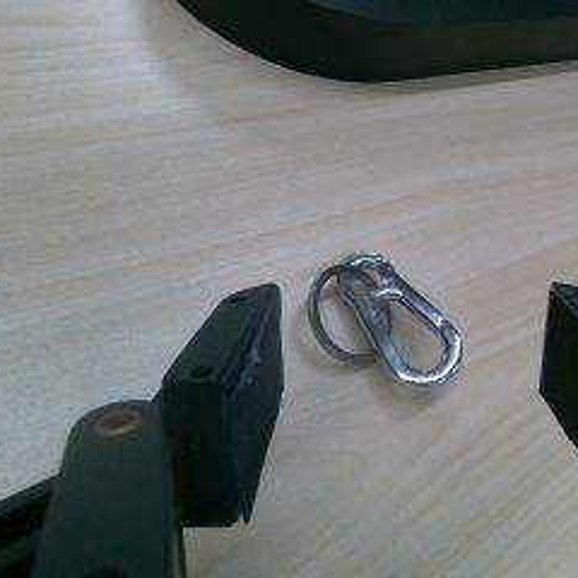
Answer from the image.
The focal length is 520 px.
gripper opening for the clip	30 mm
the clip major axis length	47 mm
